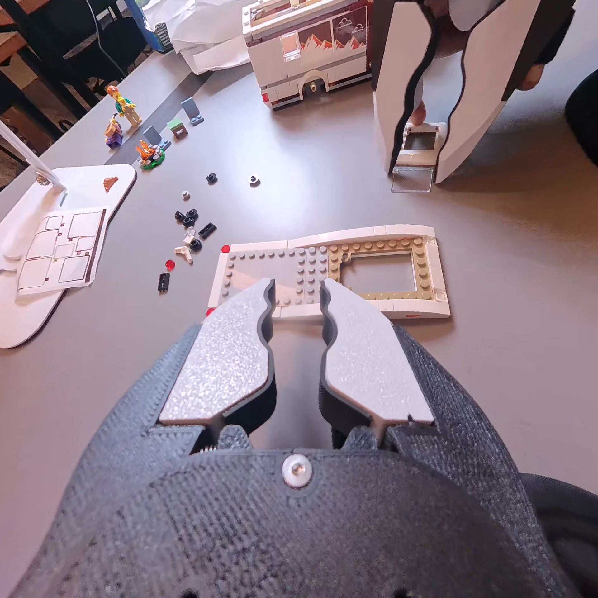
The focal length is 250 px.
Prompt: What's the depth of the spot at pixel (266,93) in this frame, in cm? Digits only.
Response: 27.1

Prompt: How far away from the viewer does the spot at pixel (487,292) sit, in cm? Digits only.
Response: 15.3

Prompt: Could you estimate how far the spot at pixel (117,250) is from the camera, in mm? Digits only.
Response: 245

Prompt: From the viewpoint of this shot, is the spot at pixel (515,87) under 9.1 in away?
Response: Yes

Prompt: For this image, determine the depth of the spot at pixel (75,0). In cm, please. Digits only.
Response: 121.6

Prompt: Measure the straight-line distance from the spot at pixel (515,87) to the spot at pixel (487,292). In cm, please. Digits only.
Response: 11.3

